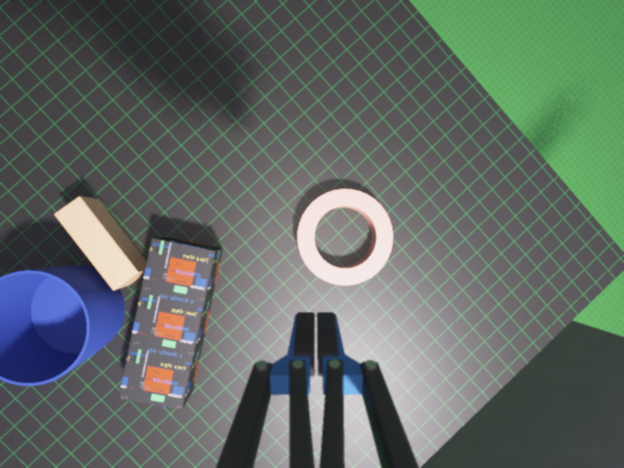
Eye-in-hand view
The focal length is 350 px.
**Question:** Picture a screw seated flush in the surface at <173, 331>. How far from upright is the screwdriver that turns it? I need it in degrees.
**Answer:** 0

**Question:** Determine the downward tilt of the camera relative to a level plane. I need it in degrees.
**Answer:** 86

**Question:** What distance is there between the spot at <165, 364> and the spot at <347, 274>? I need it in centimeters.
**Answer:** 22.9

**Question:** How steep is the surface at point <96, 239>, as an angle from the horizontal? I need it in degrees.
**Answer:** 0

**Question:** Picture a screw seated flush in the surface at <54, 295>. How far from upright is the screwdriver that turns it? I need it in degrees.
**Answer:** 0

